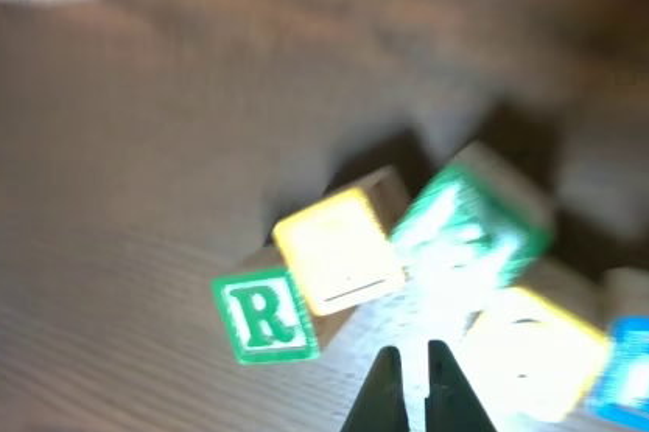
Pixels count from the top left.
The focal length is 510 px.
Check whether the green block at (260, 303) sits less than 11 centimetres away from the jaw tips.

yes

